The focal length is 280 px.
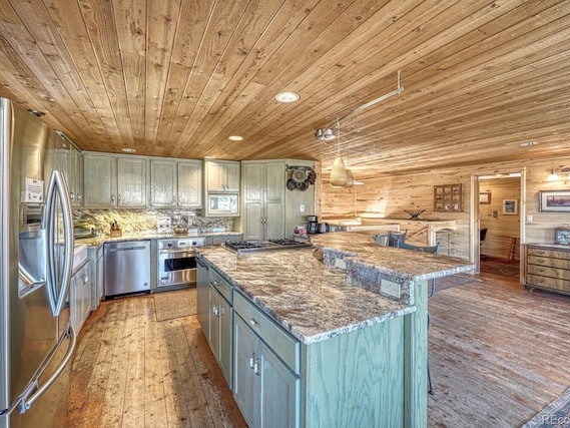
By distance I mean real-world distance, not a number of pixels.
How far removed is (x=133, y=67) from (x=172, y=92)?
15.7 inches

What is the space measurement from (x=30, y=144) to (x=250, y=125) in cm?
202

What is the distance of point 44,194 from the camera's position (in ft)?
4.28

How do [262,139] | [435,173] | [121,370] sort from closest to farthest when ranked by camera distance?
[121,370], [262,139], [435,173]

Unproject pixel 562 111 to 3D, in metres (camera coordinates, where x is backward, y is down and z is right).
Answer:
(-2.52, -0.92, 2.50)

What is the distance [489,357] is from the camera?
8.58ft

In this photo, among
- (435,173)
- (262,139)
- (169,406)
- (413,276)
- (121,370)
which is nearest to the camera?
(413,276)

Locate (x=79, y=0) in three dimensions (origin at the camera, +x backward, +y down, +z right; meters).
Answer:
(-1.19, -0.91, -0.87)

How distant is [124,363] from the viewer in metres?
2.53

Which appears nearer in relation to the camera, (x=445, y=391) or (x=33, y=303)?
(x=33, y=303)

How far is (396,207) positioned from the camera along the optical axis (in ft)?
24.0

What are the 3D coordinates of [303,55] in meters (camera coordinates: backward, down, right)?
(-1.61, -0.91, 0.10)

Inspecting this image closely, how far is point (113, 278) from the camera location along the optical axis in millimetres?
4193

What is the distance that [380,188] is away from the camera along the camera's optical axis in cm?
769

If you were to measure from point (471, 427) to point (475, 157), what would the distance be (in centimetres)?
443

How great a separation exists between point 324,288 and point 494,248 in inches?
323

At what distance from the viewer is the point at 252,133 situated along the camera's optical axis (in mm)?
3297

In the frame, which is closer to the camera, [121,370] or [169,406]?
[169,406]

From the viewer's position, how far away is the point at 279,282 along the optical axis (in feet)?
5.90

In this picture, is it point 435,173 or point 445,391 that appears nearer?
point 445,391

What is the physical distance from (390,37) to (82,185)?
4.64 meters

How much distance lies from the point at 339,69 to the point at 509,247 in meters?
8.00

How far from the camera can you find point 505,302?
4136 mm
